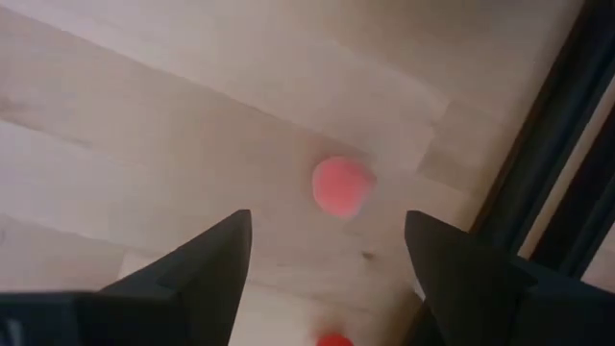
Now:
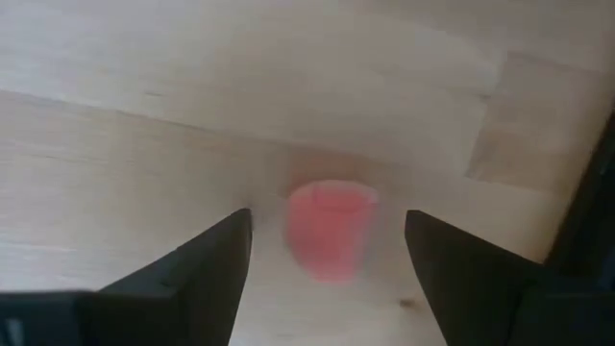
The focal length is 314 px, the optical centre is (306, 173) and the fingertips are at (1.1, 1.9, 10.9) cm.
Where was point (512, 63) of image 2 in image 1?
[454, 105]
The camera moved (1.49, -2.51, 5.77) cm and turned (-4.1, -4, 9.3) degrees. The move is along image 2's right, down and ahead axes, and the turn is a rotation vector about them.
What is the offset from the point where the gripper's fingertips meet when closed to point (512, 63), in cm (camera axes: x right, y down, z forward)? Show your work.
Same point in image 1: (454, 105)
Lens distortion: small
Corrected for the turn = (454, 105) rotated by (4.1, 4, -9.3) degrees = (469, 52)
Disparity in x = 469 - 512 = -43 px
Pixels from centre = 469 - 306 = 163 px
Depth = (focal length * move right - pixels from centre * move ahead) / disparity = (314 * 1.49 - 163 * 5.77) / (-43) = (467.86 - 940.51) / (-43) = -472.65 / (-43) = 11.0 cm
Right of the camera: about 7.4 cm
Down from the camera: about -3.9 cm
Offset = (right, down, depth) - fingertips = (7.4, -3.9, 11.0) - (1.1, 1.9, 10.9) = (6.3, -5.8, 0.1) cm
Between the fingers? no
